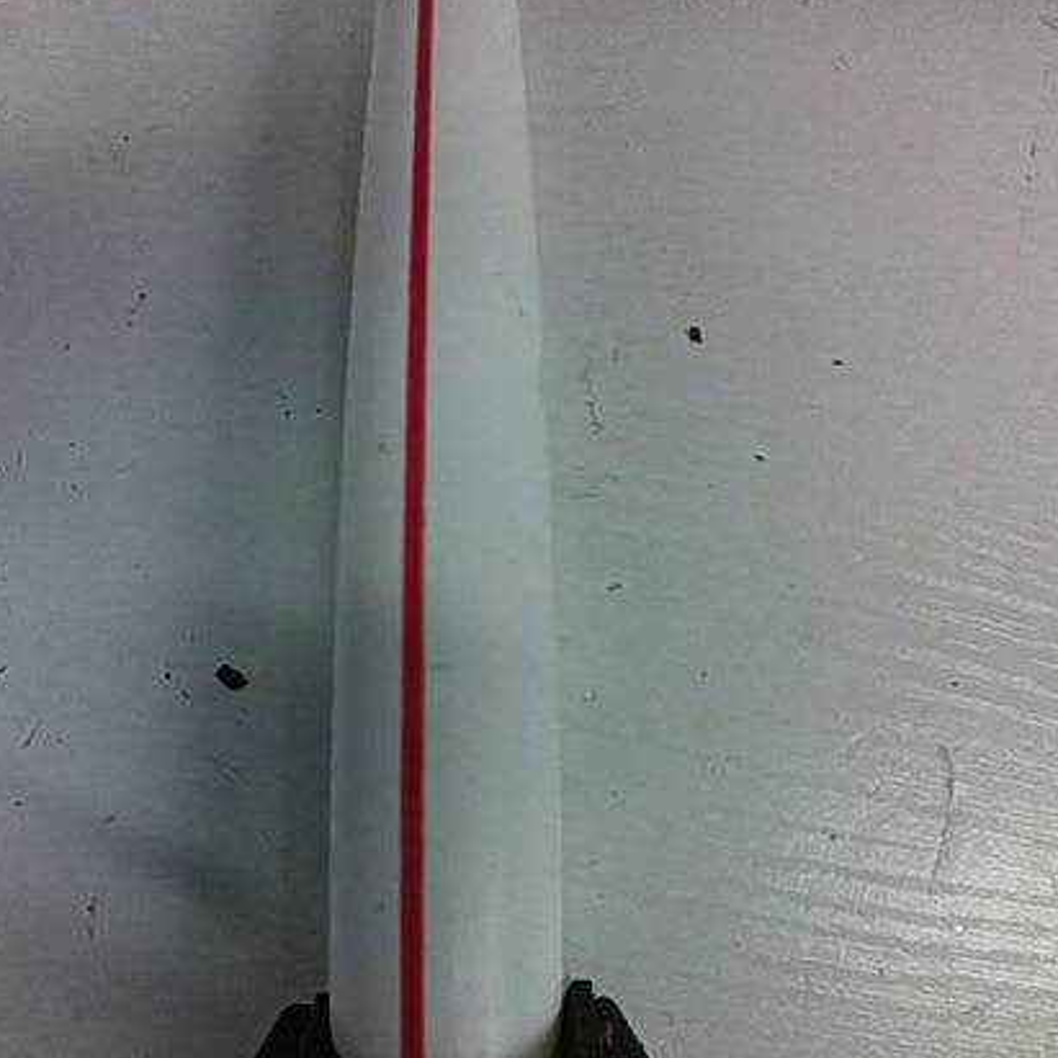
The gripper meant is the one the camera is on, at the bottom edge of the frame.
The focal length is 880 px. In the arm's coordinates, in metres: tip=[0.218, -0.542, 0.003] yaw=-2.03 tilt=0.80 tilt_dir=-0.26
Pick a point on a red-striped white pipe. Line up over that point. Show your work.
Red-striped white pipe: pixel (444, 989)
Spot straight below the gripper: (462, 1032)
Error right in the image ≈ 0.000 m
Error up in the image ≈ 0.007 m
Image right, in the arm's axes = (cos(yaw), sin(yaw)) = (cos(-2.03), sin(-2.03)) = (-0.443, -0.896)
Image up, in the arm's axes = (-sin(yaw), cos(yaw)) = (0.896, -0.443)
Move = error right * image right + error up * image up = 0.000 * (-0.443, -0.896) + 0.007 * (0.896, -0.443) = (0.006, -0.003) m
New position = tip + move = (0.218, -0.542) + (0.006, -0.003) = (0.224, -0.545) m
Distance to move = sqrt(0.006^2 + (-0.003)^2) = 0.007 m
Lined up before moving (within 0.02 m)? 0.007 < 0.02, so yes
